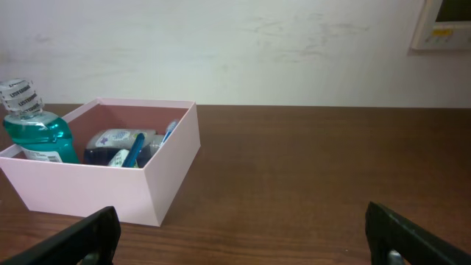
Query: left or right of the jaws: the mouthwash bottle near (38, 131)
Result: left
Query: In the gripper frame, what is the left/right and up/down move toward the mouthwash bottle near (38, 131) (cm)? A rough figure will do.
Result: left 22, down 4
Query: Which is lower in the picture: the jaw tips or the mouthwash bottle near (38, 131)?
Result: the jaw tips
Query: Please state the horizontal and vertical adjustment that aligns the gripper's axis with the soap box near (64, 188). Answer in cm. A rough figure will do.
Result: left 20, down 11
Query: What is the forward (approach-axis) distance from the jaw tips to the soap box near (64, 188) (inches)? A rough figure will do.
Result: 6
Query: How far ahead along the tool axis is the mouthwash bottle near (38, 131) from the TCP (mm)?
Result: 165
